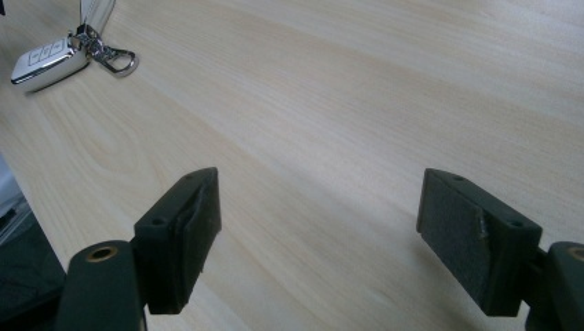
how much further back is pixel (420,181) compared to pixel (444,229)
Answer in centimeters.
Answer: roughly 4 cm
Depth of pixel (444,182) from the viewer? Answer in centimeters.
Answer: roughly 8 cm
Is the separation between pixel (227,311) and the camera under 9 cm? Return a boolean.
Answer: false
How far from pixel (444,229) is pixel (252,258)? Answer in centimeters.
Answer: roughly 8 cm
Pixel (80,237) — depth? Answer in centimeters.
Answer: roughly 17 cm
Pixel (230,73) is it farther from camera than pixel (252,258)? Return a boolean.
Answer: true
